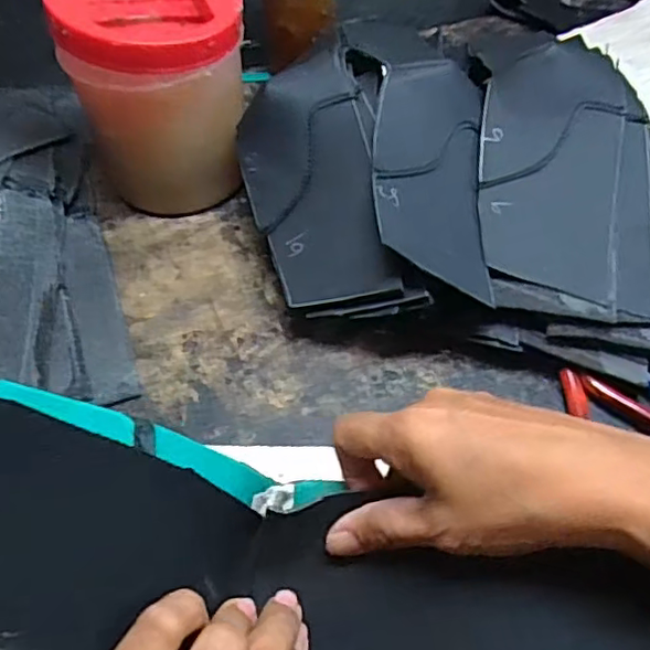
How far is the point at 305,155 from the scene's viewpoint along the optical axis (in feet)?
1.395

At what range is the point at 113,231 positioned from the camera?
492 mm

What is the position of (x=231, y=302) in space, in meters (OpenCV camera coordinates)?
(-0.063, -0.015, 0.448)

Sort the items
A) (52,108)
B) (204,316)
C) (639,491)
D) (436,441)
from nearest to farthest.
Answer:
(639,491)
(436,441)
(204,316)
(52,108)

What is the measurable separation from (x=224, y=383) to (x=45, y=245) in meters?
0.162

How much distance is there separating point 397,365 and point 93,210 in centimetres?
26.4

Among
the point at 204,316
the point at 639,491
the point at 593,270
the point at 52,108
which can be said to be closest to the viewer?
the point at 639,491

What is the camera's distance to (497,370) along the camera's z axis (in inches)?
16.09

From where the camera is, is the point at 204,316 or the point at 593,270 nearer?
the point at 593,270

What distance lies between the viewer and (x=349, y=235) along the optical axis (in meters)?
0.406

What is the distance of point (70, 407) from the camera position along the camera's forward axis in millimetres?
235

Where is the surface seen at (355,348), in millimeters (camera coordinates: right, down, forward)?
(19, 14, 418)

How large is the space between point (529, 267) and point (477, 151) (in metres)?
0.090

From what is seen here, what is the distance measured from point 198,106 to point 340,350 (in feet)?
0.603

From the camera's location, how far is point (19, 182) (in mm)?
458

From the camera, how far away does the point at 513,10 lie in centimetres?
66.6

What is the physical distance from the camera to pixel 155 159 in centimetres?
47.1

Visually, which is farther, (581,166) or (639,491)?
(581,166)

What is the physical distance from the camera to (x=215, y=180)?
490mm

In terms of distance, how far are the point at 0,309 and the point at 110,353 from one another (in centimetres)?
7.2

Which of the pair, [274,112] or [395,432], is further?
[274,112]

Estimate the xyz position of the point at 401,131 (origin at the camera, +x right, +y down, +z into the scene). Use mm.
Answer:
(47, -120, 415)

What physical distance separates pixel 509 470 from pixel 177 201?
34.1cm
